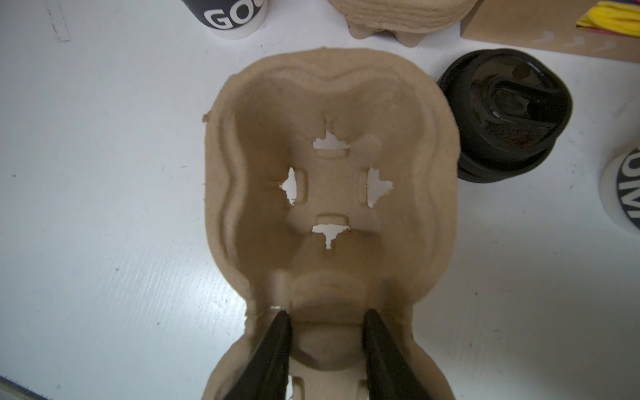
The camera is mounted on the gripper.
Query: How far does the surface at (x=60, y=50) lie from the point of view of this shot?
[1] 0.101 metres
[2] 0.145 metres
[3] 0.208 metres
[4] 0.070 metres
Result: [3]
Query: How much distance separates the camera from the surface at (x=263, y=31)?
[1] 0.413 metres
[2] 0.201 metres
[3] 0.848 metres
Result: [2]
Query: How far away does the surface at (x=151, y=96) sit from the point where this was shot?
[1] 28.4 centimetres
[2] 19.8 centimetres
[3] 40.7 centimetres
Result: [2]
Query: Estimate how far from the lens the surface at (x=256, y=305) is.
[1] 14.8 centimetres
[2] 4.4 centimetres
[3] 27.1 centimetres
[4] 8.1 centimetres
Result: [4]
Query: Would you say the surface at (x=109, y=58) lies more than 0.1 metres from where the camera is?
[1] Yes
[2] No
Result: [1]
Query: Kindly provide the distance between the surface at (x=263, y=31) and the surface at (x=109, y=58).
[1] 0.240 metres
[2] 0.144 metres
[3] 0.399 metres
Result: [2]
